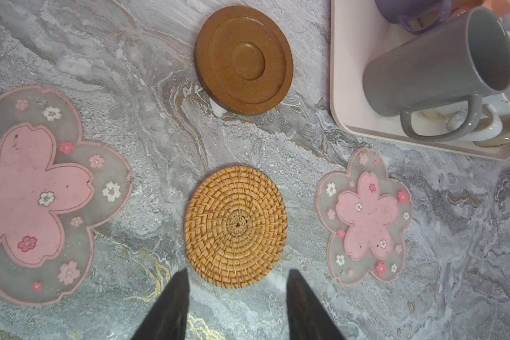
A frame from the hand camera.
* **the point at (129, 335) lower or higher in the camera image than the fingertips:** lower
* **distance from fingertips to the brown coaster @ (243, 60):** 21.6cm
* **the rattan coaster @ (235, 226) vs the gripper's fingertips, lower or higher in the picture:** higher
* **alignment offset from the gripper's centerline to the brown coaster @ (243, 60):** right by 0.9cm and up by 3.9cm
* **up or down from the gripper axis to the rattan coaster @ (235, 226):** down
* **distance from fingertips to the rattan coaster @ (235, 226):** 15.2cm
